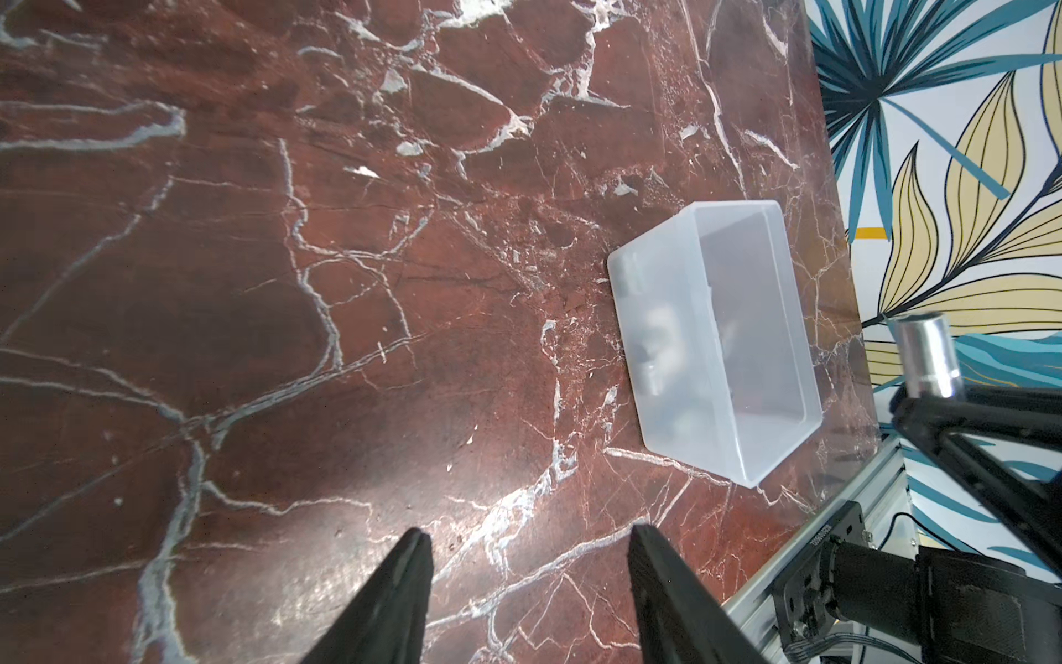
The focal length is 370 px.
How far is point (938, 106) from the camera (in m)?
0.49
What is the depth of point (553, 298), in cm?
22.8
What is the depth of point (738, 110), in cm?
39.1
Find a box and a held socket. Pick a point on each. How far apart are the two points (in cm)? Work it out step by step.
Box: at (690, 209), depth ~ 19.2 cm
Held socket: at (925, 357), depth ~ 15.7 cm
Difference in the image plane ~ 11.0 cm
Depth difference = 19.2 - 15.7 = 3.5 cm
Total distance = sqrt(difference in the image plane**2 + depth difference**2) = sqrt(11.0**2 + 3.5**2) = 11.5 cm
